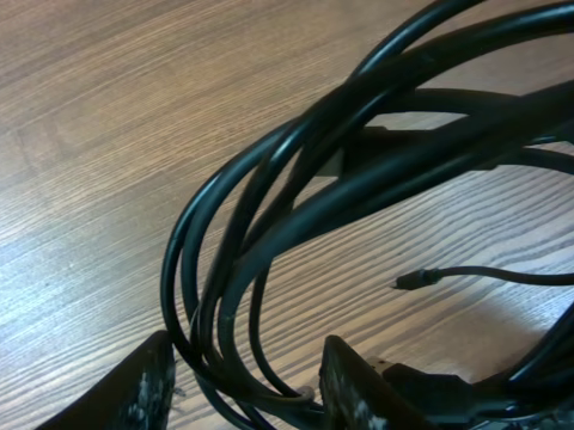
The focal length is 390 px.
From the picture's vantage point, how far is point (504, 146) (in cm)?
7.6

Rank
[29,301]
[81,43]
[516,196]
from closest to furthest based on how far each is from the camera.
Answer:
[29,301]
[81,43]
[516,196]

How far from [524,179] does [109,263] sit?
17.65 inches

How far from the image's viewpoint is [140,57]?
1.297 ft

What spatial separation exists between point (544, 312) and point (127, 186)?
0.457 metres

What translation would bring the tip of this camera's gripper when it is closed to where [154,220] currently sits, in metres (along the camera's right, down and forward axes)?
(-0.125, -0.028, 0.288)

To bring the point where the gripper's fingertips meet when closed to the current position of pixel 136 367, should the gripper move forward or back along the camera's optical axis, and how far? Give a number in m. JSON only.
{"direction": "back", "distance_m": 0.024}

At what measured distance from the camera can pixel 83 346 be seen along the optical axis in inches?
14.22

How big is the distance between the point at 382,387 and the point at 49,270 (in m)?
0.388

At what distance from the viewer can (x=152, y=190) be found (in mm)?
385

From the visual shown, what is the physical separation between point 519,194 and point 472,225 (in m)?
0.064

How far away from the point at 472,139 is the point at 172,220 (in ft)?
1.132

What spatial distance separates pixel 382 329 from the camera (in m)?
0.406

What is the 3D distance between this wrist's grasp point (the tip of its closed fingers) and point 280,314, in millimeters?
305

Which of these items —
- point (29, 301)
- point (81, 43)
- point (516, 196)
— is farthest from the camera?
point (516, 196)

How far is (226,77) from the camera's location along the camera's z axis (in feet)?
1.334

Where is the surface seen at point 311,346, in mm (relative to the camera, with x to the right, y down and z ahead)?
(24, 133, 394)

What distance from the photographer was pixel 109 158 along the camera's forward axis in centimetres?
38.1

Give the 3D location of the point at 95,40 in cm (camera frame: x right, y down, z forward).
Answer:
(-20.2, -18.5, 39.0)

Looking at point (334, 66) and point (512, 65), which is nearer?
point (334, 66)

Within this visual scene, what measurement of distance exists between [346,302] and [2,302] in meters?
0.341

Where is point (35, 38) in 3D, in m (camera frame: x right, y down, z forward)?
(-0.264, -0.185, 0.381)

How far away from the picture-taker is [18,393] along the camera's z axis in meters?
0.349

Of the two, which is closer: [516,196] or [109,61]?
[109,61]

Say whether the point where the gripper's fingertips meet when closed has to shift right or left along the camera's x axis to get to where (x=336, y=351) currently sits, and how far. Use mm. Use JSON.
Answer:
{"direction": "right", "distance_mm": 20}

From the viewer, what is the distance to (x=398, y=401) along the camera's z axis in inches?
2.53
